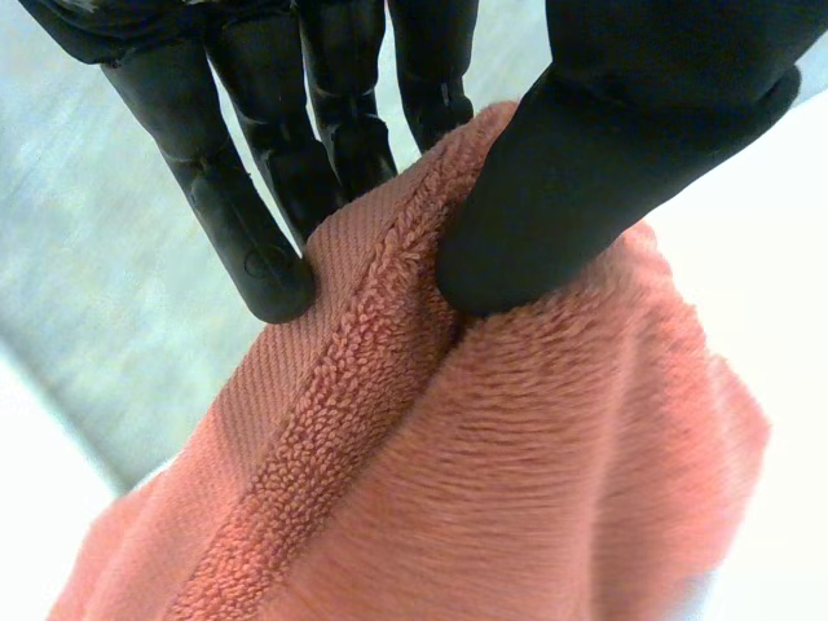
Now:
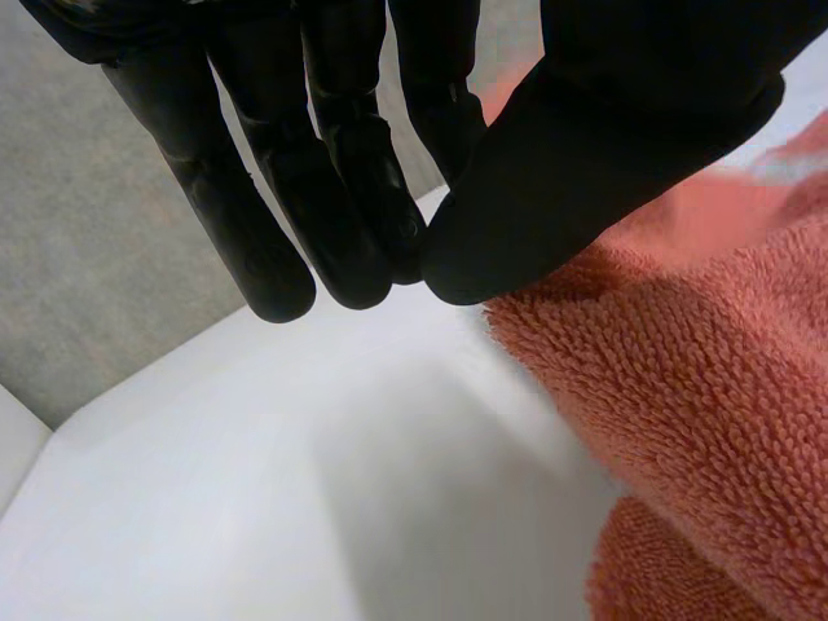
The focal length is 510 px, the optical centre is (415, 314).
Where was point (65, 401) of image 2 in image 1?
[141, 461]
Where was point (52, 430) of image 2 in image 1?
[125, 492]
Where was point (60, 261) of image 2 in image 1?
[151, 313]
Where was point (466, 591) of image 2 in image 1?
out of view
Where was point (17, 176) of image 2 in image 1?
[121, 225]
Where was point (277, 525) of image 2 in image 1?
out of view
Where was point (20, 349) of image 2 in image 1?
[102, 404]
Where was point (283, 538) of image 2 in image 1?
out of view
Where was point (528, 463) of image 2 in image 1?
out of view
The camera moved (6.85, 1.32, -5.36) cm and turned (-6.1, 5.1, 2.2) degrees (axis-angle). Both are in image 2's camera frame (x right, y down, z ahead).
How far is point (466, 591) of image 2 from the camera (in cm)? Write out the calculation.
Match in image 1: out of view, so can't triangulate
Depth by eye: about 19.5 cm
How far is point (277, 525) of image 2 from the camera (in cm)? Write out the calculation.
Match in image 1: out of view, so can't triangulate
Depth by eye: about 27.4 cm
